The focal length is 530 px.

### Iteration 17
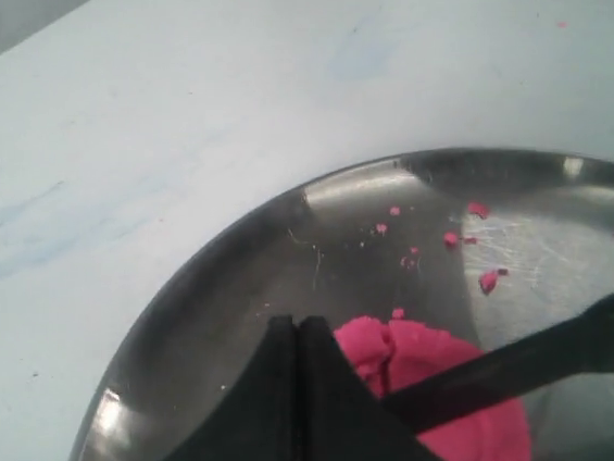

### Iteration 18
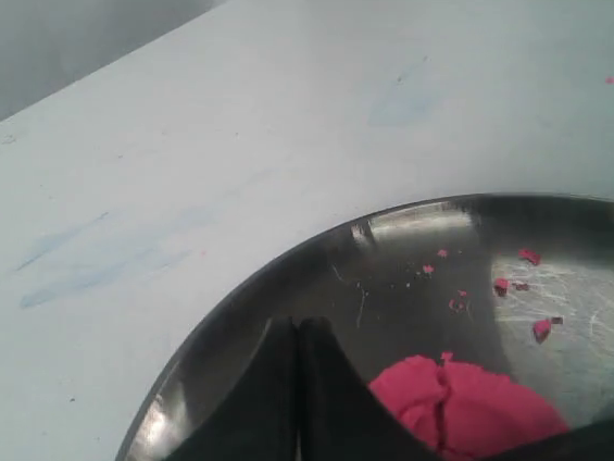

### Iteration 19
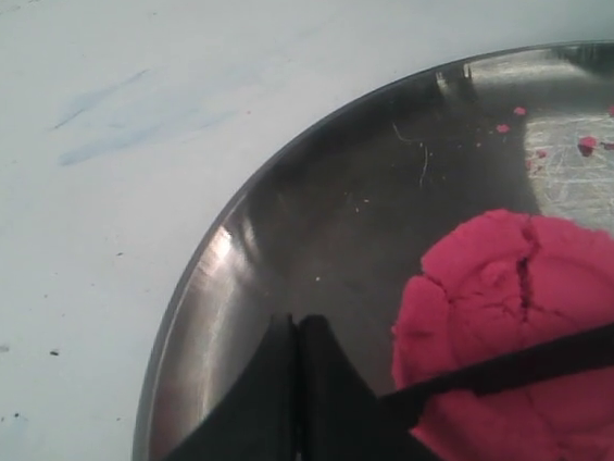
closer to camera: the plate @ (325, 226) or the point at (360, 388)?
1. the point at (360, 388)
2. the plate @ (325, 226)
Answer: 1.
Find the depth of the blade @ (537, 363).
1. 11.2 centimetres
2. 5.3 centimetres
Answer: 1.
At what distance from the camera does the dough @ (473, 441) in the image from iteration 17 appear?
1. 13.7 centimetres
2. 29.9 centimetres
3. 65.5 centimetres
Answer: 1.
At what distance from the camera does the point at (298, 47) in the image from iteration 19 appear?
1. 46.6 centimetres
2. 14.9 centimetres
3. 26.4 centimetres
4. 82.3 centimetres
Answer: 3.
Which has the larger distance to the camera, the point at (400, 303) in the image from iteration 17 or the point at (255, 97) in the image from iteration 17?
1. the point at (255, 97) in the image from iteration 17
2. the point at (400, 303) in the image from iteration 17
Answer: 1.
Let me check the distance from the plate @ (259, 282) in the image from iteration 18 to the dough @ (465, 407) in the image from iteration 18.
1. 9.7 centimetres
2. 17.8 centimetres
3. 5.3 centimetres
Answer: 1.
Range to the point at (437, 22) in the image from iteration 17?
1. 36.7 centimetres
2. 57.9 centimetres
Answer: 1.
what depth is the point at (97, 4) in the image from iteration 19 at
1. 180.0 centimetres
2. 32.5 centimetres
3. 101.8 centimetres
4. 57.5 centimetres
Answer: 2.
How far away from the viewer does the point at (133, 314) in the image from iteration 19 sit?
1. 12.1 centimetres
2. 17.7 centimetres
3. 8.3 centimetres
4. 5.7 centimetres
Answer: 2.
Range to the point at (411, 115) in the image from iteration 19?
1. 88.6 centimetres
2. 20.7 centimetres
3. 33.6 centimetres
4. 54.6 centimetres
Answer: 2.
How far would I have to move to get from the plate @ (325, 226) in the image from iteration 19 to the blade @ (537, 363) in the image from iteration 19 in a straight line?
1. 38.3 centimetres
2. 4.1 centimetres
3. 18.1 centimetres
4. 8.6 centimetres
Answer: 4.
